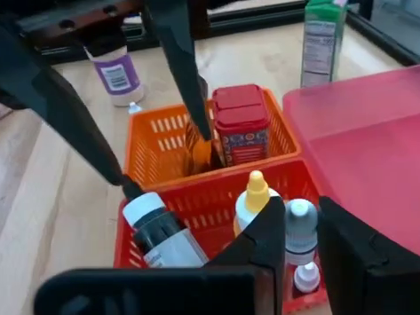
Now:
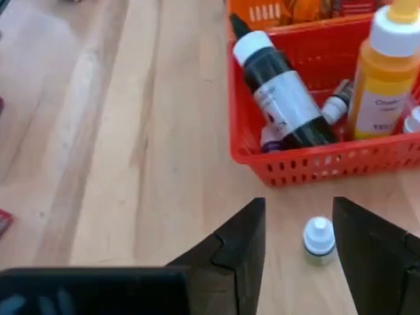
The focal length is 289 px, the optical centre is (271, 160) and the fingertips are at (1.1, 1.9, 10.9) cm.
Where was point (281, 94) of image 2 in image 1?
[168, 258]
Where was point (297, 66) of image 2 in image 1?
[193, 212]
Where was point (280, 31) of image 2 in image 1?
[172, 185]
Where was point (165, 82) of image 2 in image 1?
[69, 219]
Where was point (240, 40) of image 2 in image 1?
[131, 202]
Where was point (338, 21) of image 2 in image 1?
[226, 172]
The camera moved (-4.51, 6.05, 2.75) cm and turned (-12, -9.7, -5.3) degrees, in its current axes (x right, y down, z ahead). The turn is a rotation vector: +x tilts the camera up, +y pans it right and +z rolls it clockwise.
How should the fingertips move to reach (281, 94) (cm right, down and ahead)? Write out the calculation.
Same point in image 1: (168, 258)
Lens distortion: small
With the camera's turn undone = (168, 258) rotated by (12, 9.7, 5.3) degrees = (219, 184)
Parallax in y = 184 - 94 = 90 px
Pixels from centre = 184 - 160 = 24 px
Depth = (focal length * move down - pixels from centre * move ahead) / parallax = (289 * 6.05 - 24 * 2.75) / 90 = (1748.45 - 66) / 90 = 1682.45 / 90 = 18.7 cm
Right of the camera = (x - centre x) * depth / focal length = (281 - 271) * 18.7 / 289 = 0.6 cm
Down from the camera = (y - centre y) * depth / focal length = (94 - 160) * 18.7 / 289 = -4.3 cm
Offset = (right, down, depth) - fingertips = (0.6, -4.3, 18.7) - (1.1, 1.9, 10.9) = (-0.5, -6.2, 7.8) cm
If I closed now, would that point be between the fingertips? no
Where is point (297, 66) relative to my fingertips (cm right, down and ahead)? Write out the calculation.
Same point in image 1: (193, 212)
Lens distortion: small
With the camera's turn undone = (193, 212) rotated by (12, 9.7, 5.3) degrees = (243, 145)
Parallax in y = 145 - 66 = 79 px
Pixels from centre = 145 - 160 = -15 px
Depth = (focal length * move down - pixels from centre * move ahead) / parallax = (289 * 6.05 - (-15) * 2.75) / 79 = (1748.45 - (-41.25)) / 79 = 1789.7 / 79 = 22.7 cm
Right of the camera = (x - centre x) * depth / focal length = (297 - 271) * 22.7 / 289 = 2.0 cm
Down from the camera = (y - centre y) * depth / focal length = (66 - 160) * 22.7 / 289 = -7.4 cm
Offset = (right, down, depth) - fingertips = (2.0, -7.4, 22.7) - (1.1, 1.9, 10.9) = (0.9, -9.3, 11.8) cm
If I closed now, would that point be between the fingertips? no
